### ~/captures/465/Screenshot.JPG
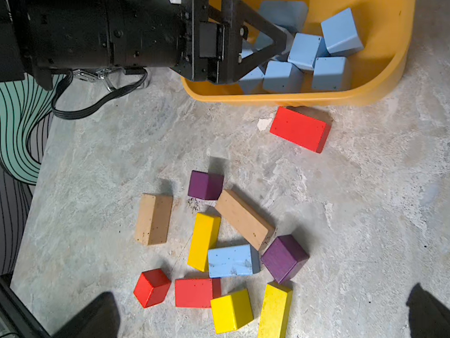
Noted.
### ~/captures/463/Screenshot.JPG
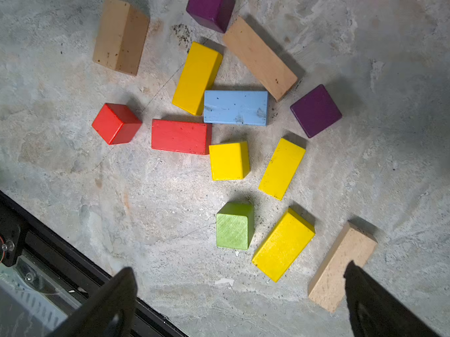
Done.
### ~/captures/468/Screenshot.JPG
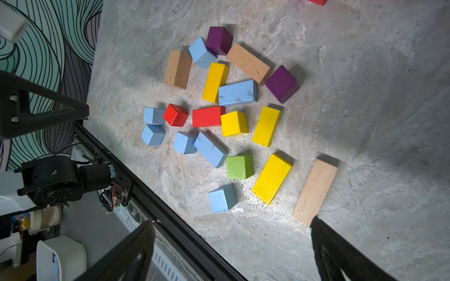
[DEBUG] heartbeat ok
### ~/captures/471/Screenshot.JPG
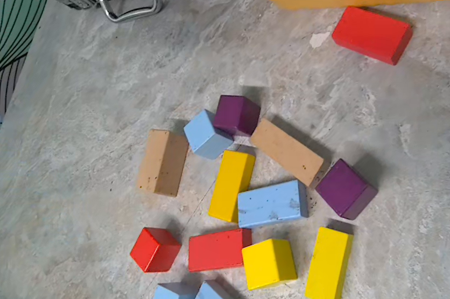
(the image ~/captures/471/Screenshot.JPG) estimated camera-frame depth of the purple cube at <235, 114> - 0.329 m
